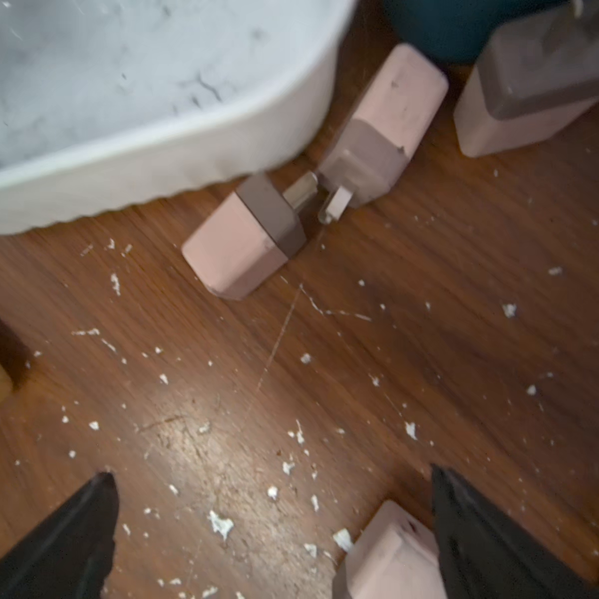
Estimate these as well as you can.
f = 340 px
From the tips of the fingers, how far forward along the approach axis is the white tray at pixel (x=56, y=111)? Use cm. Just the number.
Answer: 15.7
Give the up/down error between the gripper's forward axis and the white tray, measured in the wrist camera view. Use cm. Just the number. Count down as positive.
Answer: -9.3
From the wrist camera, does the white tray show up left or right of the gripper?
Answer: left
